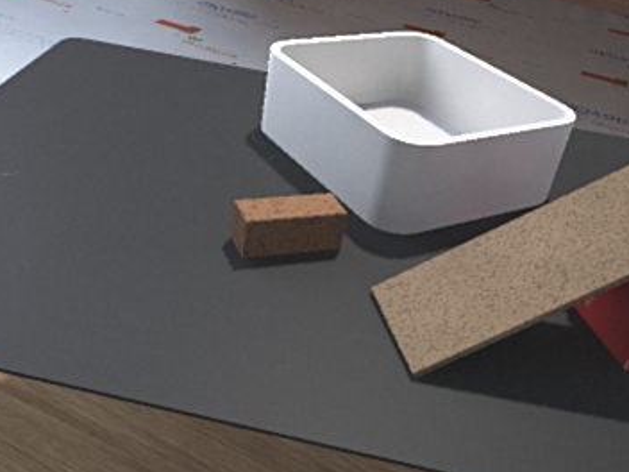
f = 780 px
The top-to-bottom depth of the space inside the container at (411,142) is 5.7 cm.
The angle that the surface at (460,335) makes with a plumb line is 59°.
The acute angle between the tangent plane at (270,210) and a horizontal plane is 1°.
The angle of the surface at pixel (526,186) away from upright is 0°.
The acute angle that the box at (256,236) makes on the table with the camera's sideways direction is 22°.
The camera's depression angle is 32°.
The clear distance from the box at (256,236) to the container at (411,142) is 3.0 cm.
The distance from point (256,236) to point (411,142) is 11.1 cm.
